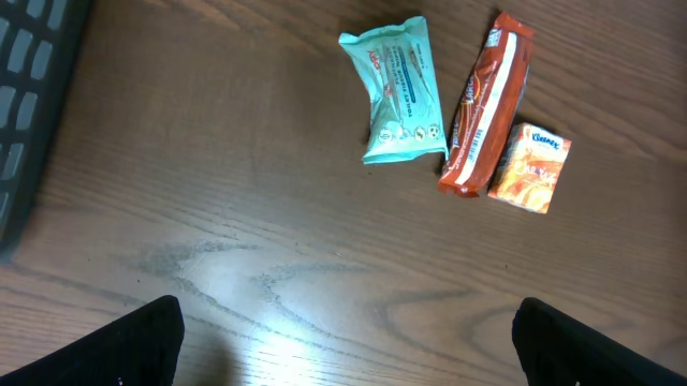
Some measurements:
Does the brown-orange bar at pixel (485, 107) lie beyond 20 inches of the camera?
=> No.
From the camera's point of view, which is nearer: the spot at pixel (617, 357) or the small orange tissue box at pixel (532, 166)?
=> The spot at pixel (617, 357).
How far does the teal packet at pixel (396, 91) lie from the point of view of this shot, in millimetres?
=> 286 millimetres.
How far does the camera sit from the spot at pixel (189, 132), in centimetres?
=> 30.4 centimetres.
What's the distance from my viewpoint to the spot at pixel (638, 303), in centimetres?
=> 39.1 centimetres.
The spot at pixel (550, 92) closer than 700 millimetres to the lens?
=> Yes.
